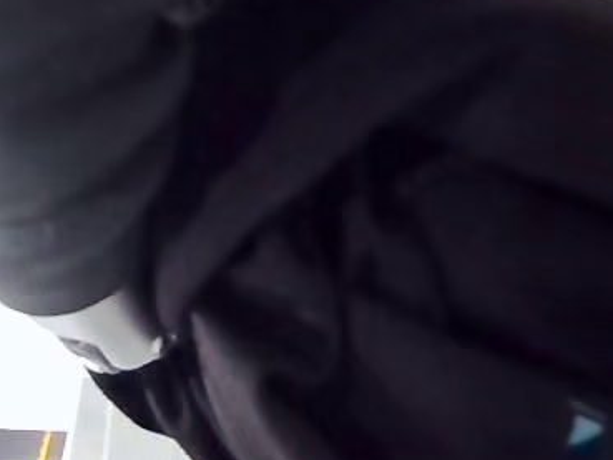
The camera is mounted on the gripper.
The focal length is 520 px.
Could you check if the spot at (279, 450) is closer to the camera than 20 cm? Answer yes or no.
yes

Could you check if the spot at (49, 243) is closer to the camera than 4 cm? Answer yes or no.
no

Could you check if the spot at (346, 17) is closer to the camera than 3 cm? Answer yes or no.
no

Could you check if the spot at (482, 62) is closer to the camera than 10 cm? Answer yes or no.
yes

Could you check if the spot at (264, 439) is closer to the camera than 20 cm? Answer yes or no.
yes

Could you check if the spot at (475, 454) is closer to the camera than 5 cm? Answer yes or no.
no

